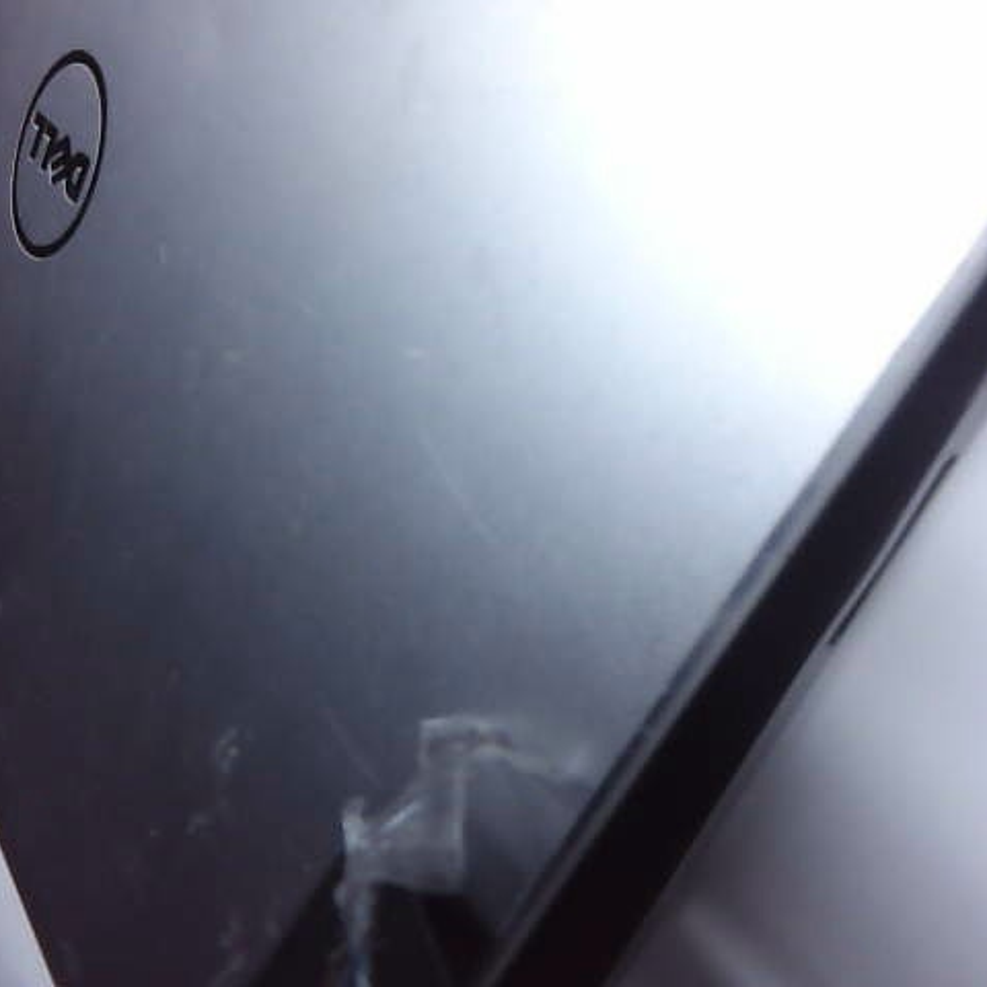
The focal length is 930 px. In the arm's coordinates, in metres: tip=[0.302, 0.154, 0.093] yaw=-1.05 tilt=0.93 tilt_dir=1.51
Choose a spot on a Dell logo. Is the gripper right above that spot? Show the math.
Dell logo: at (60, 144)
Where the gripper would land: (529, 795)
Error right in the image ≈ -0.138 m
Error up in the image ≈ 0.099 m
Image right, in the arm's axes = (cos(yaw), sin(yaw)) = (cos(-1.05), sin(-1.05)) = (0.498, -0.867)
Image up, in the arm's axes = (-sin(yaw), cos(yaw)) = (0.867, 0.498)
Move = error right × image right + error up × image up = -0.138 × (0.498, -0.867) + 0.099 × (0.867, 0.498) = (0.017, 0.169) m
Target = tip + move = (0.302, 0.154) + (0.017, 0.169) = (0.319, 0.323) m
Length of the move = √(0.017² + 0.169²) = 0.170 m
Lined up (within 0.02 m)? 0.170 ≥ 0.02, so no
